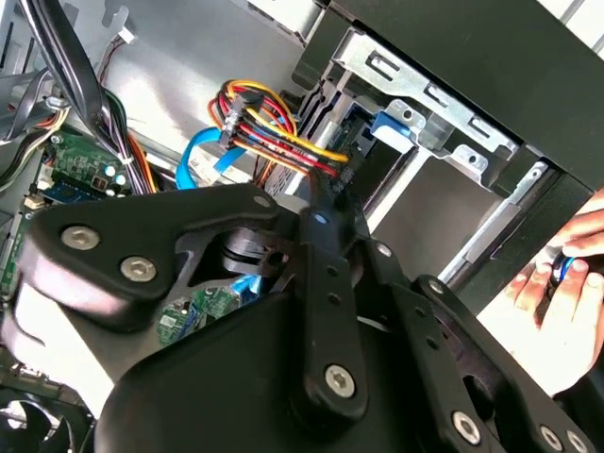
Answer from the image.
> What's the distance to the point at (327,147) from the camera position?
16.2 cm
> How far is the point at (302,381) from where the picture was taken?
6.4 cm
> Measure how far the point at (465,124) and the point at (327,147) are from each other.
5.5 cm
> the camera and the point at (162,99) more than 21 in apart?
no
